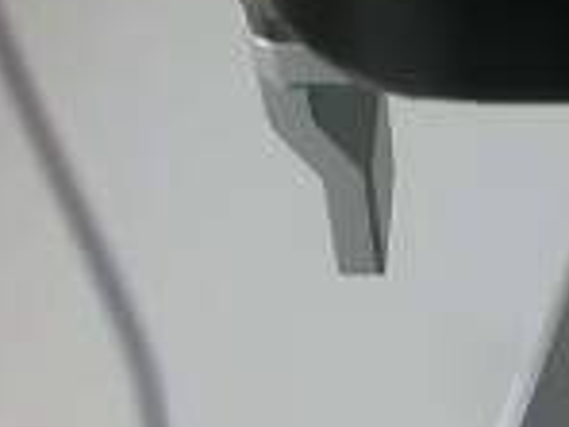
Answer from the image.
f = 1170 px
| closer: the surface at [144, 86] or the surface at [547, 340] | surface at [547, 340] |
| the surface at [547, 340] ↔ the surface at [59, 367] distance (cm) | 17.2 |
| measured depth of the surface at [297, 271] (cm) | 43.6 |
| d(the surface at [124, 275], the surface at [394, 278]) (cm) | 10.0 |
